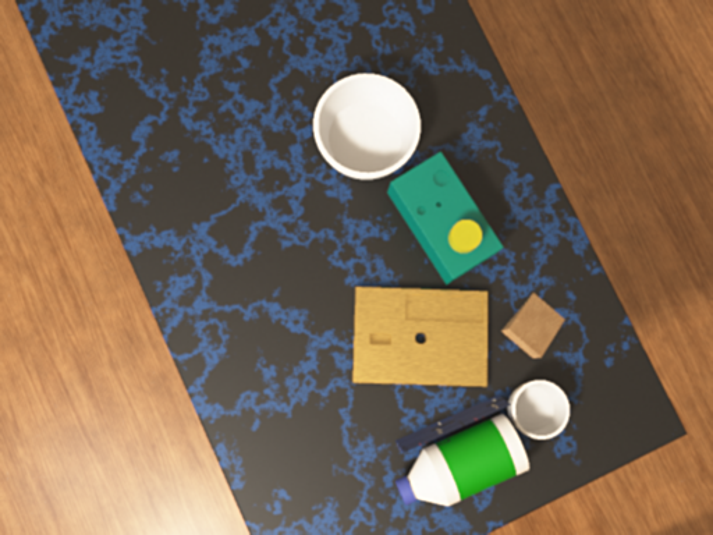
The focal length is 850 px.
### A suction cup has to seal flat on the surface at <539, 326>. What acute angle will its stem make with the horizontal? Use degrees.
57°

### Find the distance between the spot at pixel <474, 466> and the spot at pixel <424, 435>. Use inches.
2.8 inches

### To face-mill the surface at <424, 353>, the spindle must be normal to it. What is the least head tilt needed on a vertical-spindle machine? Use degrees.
0°

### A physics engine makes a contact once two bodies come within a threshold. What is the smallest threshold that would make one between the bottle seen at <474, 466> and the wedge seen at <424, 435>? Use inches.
0.3 inches

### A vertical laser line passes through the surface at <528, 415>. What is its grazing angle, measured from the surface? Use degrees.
90°

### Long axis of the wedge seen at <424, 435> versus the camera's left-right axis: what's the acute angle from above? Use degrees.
23°

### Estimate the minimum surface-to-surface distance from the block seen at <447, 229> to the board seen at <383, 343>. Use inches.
0.3 inches

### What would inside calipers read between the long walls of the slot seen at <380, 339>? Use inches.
0.5 inches

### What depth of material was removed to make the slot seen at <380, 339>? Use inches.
0.4 inches

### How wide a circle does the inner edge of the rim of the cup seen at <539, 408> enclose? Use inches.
2.3 inches

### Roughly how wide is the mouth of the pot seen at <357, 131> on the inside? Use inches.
4.5 inches

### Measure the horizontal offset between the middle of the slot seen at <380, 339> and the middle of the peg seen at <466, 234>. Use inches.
5.8 inches

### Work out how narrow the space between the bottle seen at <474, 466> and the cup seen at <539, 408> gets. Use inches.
0.3 inches

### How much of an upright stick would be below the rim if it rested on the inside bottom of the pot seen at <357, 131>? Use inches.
2.0 inches

